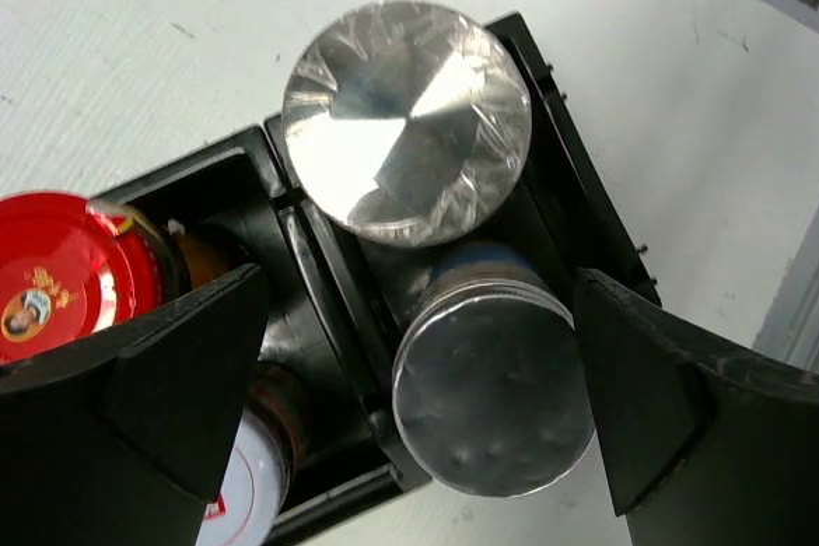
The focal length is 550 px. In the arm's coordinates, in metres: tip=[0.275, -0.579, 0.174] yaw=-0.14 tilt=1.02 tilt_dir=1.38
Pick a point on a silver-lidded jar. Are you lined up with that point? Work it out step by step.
Silver-lidded jar: at (406, 122)
Going straight down, the gripper lands at: (407, 287)
Gap right in the image: about -0.003 m
Gap up in the image: about 0.042 m
Image right, in the arm's axes = (cos(yaw), sin(yaw)) = (cos(-0.14), sin(-0.14)) = (0.990, -0.140)
Image up, in the arm's axes = (-sin(yaw), cos(yaw)) = (0.140, 0.990)
Move = gap right * image right + gap up * image up = -0.003 * (0.990, -0.140) + 0.042 * (0.140, 0.990) = (0.003, 0.042) m
Target = tip + move = (0.275, -0.579) + (0.003, 0.042) = (0.278, -0.537) m
Length of the move = sqrt(0.003^2 + 0.042^2) = 0.042 m
Lined up (within 0.02 m)? 0.042 >= 0.02, so no
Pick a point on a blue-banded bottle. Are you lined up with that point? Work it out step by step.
Blue-banded bottle: at (486, 388)
Going straight down, the gripper lands at: (407, 287)
Gap right in the image: about 0.017 m
Gap up in the image: about -0.028 m
Image right, in the arm's axes = (cos(yaw), sin(yaw)) = (cos(-0.14), sin(-0.14)) = (0.990, -0.140)
Image up, in the arm's axes = (-sin(yaw), cos(yaw)) = (0.140, 0.990)
Move = gap right * image right + gap up * image up = 0.017 * (0.990, -0.140) + (-0.028) * (0.140, 0.990) = (0.013, -0.030) m
Target = tip + move = (0.275, -0.579) + (0.013, -0.030) = (0.288, -0.609) m
Length of the move = sqrt(0.013^2 + (-0.030)^2) = 0.033 m
Lined up (within 0.02 m)? 0.033 >= 0.02, so no
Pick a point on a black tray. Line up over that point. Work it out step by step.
Black tray: at (577, 192)
Going straight down, the gripper lands at: (407, 287)
Gap right in the image: about 0.072 m
Gap up in the image: about 0.039 m
Image right, in the arm's axes = (cos(yaw), sin(yaw)) = (cos(-0.14), sin(-0.14)) = (0.990, -0.140)
Image up, in the arm's axes = (-sin(yaw), cos(yaw)) = (0.140, 0.990)
Move = gap right * image right + gap up * image up = 0.072 * (0.990, -0.140) + 0.039 * (0.140, 0.990) = (0.077, 0.029) m
Target = tip + move = (0.275, -0.579) + (0.077, 0.029) = (0.352, -0.550) m
Length of the move = sqrt(0.077^2 + 0.029^2) = 0.082 m
Already lined up (within 0.02 m)? 0.082 >= 0.02, so no
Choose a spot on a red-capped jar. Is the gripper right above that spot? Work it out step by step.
Red-capped jar: at (63, 276)
Going straight down, the gripper lands at: (407, 287)
Gap right in the image: about -0.102 m
Gap up in the image: about 0.001 m
Image right, in the arm's axes = (cos(yaw), sin(yaw)) = (cos(-0.14), sin(-0.14)) = (0.990, -0.140)
Image up, in the arm's axes = (-sin(yaw), cos(yaw)) = (0.140, 0.990)
Move = gap right * image right + gap up * image up = -0.102 * (0.990, -0.140) + 0.001 * (0.140, 0.990) = (-0.101, 0.015) m
Target = tip + move = (0.275, -0.579) + (-0.101, 0.015) = (0.174, -0.564) m
Length of the move = sqrt((-0.101)^2 + 0.015^2) = 0.102 m
Lined up (within 0.02 m)? 0.102 >= 0.02, so no
